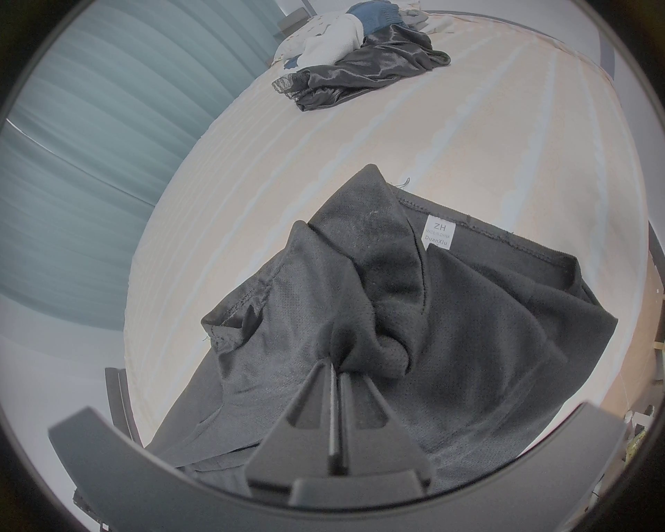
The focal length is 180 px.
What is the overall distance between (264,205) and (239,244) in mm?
55

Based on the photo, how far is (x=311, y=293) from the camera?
0.446 feet

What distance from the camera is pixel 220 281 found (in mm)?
203

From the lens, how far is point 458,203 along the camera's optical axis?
0.109 m

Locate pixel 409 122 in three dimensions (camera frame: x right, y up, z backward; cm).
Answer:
(8.0, 14.8, -14.5)

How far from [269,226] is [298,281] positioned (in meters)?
0.080

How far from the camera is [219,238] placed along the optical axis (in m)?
0.233

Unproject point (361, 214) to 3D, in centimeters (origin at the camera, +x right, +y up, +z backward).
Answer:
(2.2, 3.9, -13.0)

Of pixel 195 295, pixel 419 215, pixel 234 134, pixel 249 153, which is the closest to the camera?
pixel 419 215

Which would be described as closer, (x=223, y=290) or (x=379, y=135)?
(x=379, y=135)

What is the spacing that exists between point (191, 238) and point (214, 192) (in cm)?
10.0

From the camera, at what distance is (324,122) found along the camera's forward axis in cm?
20.4

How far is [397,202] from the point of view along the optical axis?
4.73 inches

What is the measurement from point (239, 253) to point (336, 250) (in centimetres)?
12.9

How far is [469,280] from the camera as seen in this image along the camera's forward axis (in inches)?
3.50

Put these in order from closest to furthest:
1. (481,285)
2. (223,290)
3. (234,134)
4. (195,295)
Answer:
1. (481,285)
2. (223,290)
3. (195,295)
4. (234,134)

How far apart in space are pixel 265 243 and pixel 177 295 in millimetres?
246

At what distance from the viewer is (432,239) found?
11.1 centimetres

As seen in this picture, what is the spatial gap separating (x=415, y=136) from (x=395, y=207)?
0.091 meters

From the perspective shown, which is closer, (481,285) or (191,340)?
(481,285)

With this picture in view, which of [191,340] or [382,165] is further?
[191,340]

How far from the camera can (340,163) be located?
6.55 inches

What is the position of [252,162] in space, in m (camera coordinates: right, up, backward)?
(-0.130, 0.170, -0.255)
